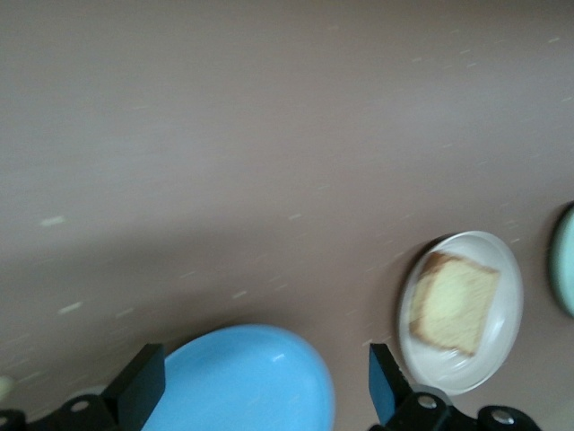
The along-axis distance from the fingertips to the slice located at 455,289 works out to 0.250 meters.
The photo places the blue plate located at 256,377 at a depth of 0.339 meters.
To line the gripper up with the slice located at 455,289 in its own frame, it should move 0.209 meters right and 0.044 meters down.
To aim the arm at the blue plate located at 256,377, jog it 0.023 meters left and 0.107 meters down.
